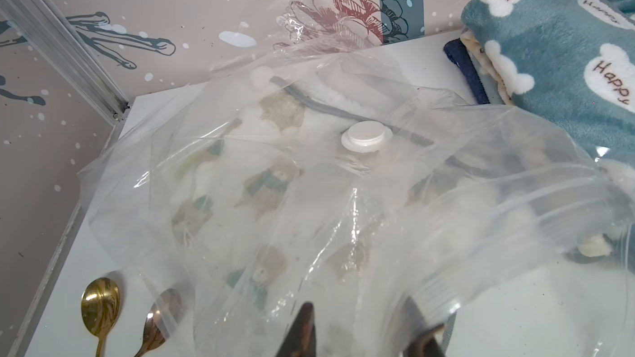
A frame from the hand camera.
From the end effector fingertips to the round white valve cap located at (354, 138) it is 30 cm.
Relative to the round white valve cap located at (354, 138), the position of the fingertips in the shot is lower.
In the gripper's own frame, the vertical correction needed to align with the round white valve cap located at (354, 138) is 9 cm down.
